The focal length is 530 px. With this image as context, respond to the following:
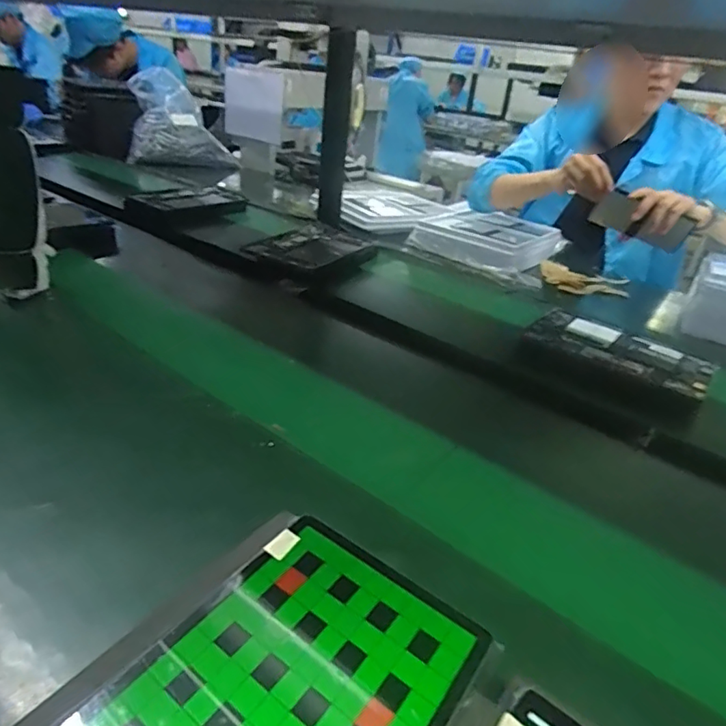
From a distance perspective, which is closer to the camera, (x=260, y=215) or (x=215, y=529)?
(x=215, y=529)

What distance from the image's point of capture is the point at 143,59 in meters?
2.04

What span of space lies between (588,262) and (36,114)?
1.89m

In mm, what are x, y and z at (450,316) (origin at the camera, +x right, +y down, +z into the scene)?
(168, -90, 1025)

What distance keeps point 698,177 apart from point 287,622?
4.072ft

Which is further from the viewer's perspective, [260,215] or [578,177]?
[260,215]

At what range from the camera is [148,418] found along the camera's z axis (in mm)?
561

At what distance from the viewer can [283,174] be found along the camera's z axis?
6.024 feet

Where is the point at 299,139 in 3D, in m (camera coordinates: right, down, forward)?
(-0.238, -0.840, 2.001)

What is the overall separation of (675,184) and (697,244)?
5.48 inches

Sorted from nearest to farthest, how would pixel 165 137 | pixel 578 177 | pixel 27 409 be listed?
pixel 27 409
pixel 578 177
pixel 165 137

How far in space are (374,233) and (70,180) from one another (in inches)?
37.38

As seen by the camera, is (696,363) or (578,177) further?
(578,177)

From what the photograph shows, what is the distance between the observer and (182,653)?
0.33 meters

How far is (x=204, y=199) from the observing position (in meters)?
1.27

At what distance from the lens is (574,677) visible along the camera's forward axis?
15.23 inches

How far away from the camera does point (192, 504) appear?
0.48 meters

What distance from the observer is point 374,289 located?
3.514 feet

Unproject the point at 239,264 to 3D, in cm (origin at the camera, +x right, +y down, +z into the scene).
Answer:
(-23.7, -18.9, 102.3)

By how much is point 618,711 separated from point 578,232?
3.683ft

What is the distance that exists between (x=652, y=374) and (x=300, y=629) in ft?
2.00

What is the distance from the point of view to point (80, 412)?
1.901 feet

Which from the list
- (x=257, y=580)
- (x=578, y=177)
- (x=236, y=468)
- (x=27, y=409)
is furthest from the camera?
(x=578, y=177)
